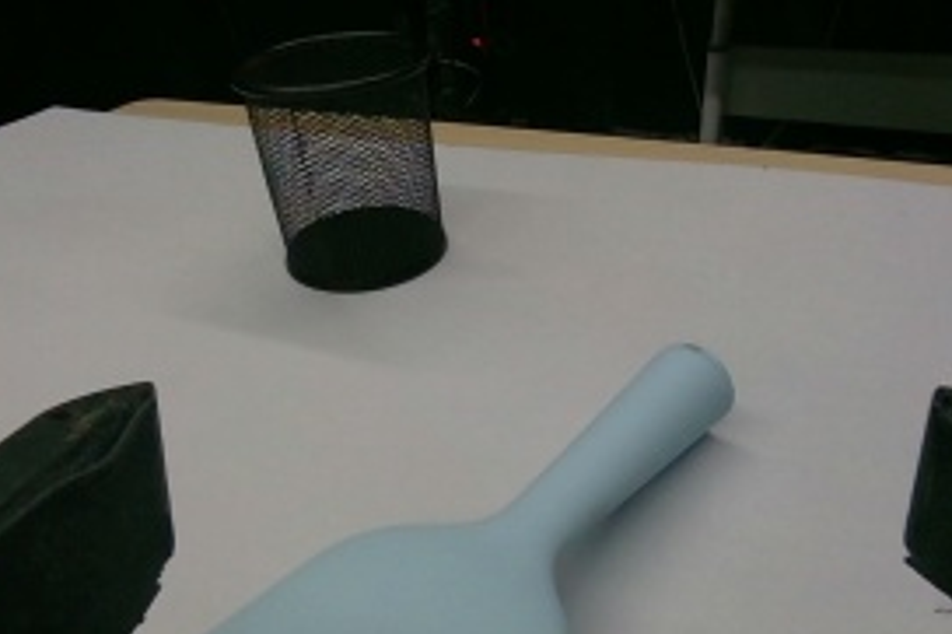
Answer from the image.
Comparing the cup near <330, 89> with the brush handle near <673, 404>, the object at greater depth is the cup.
